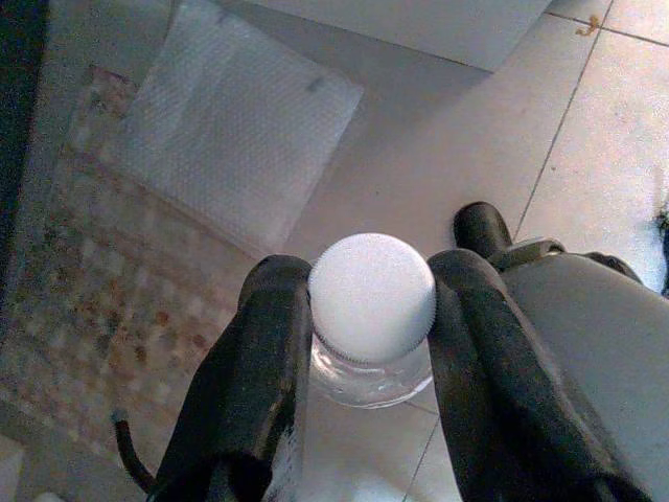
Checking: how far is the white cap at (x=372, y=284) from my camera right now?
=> 88mm
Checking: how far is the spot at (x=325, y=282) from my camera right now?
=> 89mm
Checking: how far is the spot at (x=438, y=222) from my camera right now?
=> 627mm
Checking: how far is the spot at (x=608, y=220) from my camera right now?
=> 592mm
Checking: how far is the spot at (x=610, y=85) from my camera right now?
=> 565mm
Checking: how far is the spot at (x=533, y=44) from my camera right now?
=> 569mm
